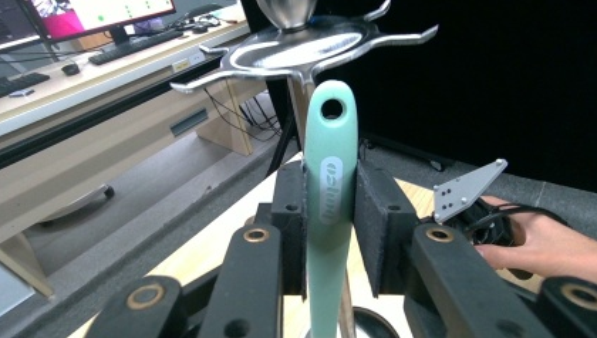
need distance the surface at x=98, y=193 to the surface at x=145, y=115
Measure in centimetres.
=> Around 69.6 cm.
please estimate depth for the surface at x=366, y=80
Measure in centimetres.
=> It's about 148.8 cm away.
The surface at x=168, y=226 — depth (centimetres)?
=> It's about 154.8 cm away.
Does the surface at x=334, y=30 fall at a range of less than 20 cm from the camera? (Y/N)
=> Y
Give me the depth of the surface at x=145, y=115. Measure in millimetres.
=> It's roughly 1416 mm from the lens.
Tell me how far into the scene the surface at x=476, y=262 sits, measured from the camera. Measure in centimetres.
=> I'd say 6.2 cm.
